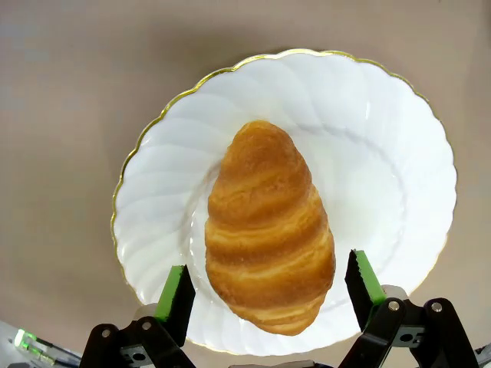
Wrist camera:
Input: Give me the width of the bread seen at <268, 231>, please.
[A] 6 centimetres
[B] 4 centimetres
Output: A
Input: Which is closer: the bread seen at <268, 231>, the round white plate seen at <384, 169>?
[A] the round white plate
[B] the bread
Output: B
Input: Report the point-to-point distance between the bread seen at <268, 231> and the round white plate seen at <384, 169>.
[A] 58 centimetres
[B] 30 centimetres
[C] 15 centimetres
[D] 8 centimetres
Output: D
